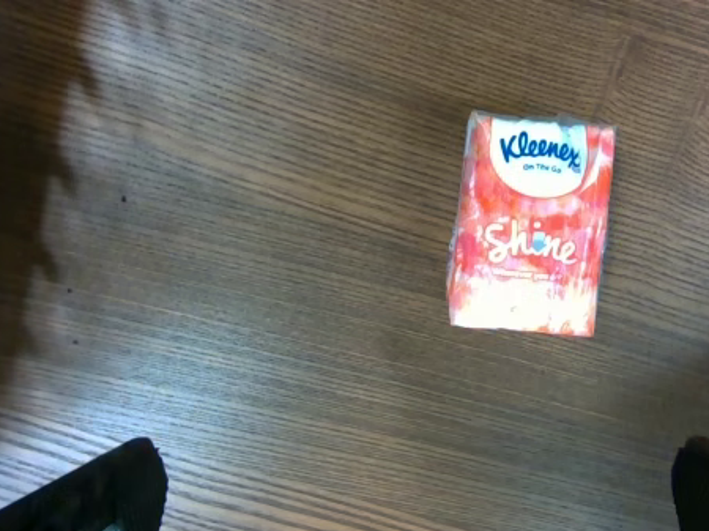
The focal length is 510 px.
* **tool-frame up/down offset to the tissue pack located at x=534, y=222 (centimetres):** 1.4 up
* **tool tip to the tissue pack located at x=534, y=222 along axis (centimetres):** 9.5
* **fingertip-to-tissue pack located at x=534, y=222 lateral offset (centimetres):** 3.9 right
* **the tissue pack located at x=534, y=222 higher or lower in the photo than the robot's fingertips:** higher
